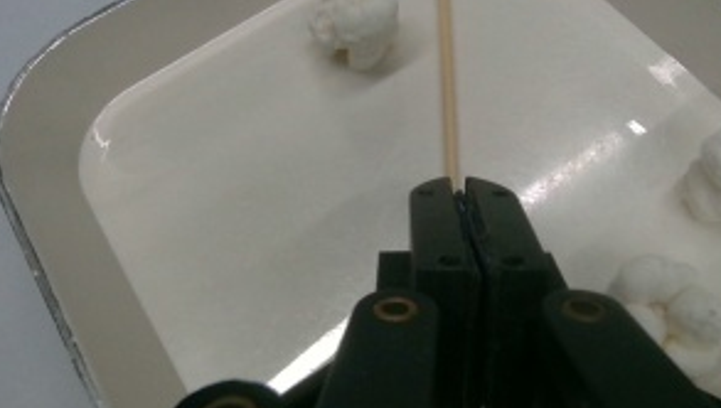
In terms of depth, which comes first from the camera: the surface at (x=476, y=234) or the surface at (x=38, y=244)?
surface at (x=476, y=234)
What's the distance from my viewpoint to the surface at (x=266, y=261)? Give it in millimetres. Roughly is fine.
119
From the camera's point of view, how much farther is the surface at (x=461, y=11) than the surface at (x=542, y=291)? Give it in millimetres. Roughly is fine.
65
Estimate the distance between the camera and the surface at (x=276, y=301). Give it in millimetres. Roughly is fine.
115
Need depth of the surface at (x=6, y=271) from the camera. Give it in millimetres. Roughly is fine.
127
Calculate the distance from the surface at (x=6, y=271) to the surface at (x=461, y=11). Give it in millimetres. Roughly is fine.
125
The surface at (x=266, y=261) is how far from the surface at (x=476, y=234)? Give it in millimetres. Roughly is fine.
53
